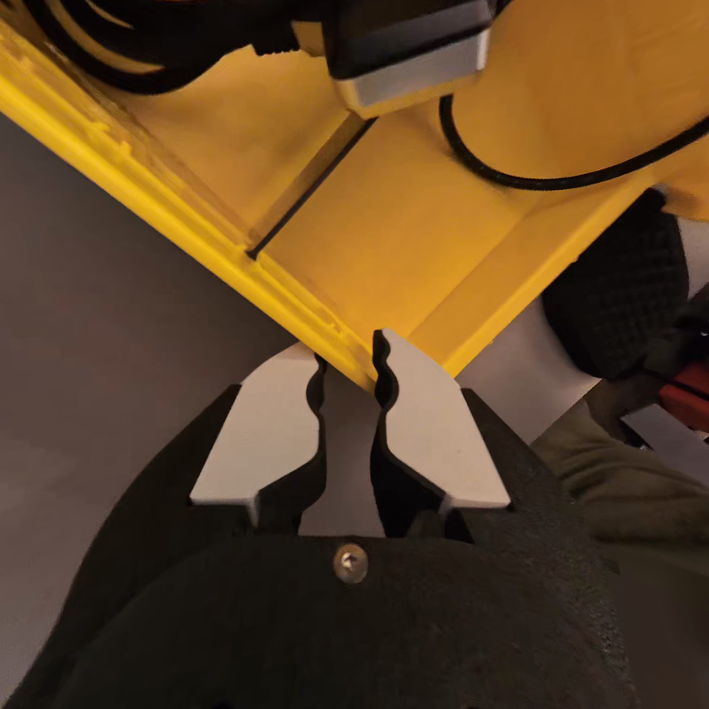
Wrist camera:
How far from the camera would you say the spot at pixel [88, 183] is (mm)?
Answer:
approx. 143 millimetres
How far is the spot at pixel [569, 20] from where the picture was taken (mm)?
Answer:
approx. 149 millimetres
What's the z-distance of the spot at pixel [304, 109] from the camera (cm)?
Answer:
approx. 15.7 centimetres
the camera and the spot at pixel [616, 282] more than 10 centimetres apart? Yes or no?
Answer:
yes
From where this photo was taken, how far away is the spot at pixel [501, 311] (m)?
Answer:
approx. 0.193 metres
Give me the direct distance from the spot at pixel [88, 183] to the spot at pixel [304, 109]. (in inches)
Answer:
approx. 4.4 inches
